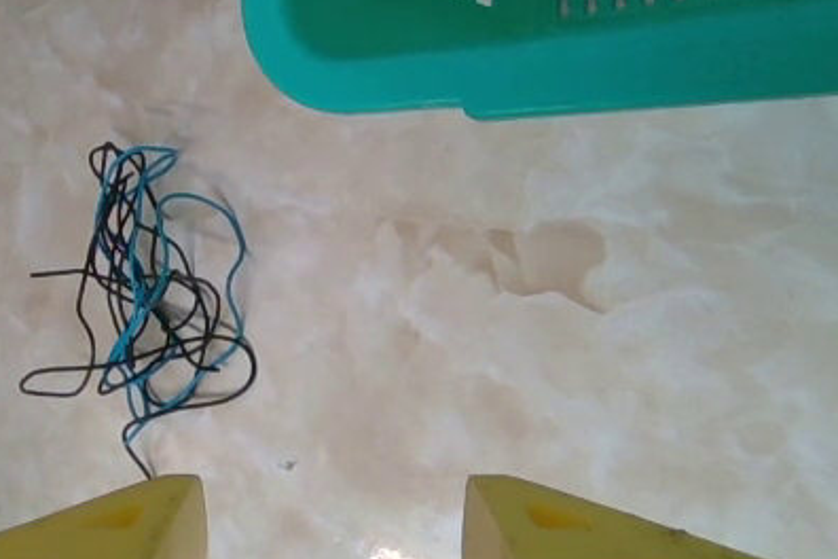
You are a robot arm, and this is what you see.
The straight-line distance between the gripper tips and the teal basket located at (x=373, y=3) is 0.162 m.
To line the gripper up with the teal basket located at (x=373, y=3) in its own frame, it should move 0.012 m right and 0.022 m up.
